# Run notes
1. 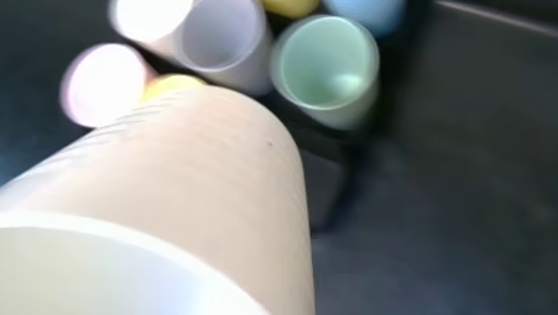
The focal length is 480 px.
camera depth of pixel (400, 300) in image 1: 37cm.
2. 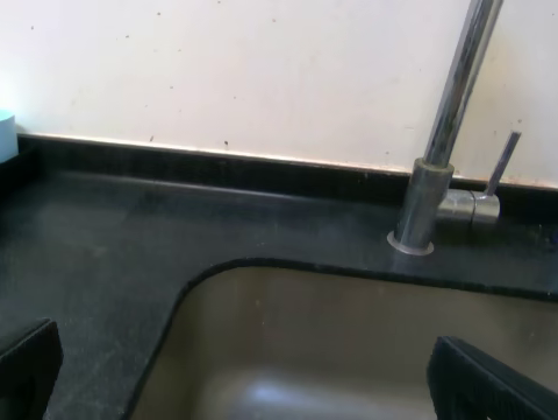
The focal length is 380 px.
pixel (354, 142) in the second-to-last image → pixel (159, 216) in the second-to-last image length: 35cm.
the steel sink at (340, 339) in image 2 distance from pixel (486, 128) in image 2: 30cm.
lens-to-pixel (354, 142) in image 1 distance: 41cm.
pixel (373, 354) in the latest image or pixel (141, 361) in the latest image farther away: Pixel (373, 354) in the latest image.
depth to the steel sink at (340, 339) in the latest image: 36cm.
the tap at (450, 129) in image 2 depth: 36cm.
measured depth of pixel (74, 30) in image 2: 43cm.
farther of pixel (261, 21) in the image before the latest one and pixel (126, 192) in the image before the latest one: Pixel (261, 21) in the image before the latest one.
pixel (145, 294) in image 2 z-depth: 32cm.
